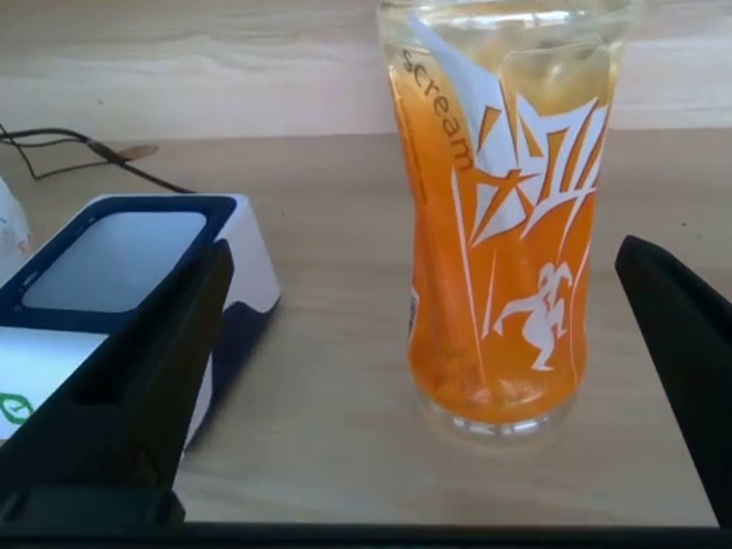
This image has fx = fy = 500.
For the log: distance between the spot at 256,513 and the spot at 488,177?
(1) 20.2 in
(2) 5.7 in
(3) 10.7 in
(2) 5.7 in
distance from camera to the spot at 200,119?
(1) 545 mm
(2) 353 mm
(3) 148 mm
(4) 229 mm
(1) 545 mm
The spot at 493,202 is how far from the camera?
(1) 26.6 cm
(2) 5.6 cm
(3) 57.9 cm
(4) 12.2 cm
(4) 12.2 cm
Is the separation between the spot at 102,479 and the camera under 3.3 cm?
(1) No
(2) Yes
(1) No
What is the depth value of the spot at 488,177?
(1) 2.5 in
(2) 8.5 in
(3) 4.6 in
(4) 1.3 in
(3) 4.6 in
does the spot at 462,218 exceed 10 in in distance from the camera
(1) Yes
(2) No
(2) No
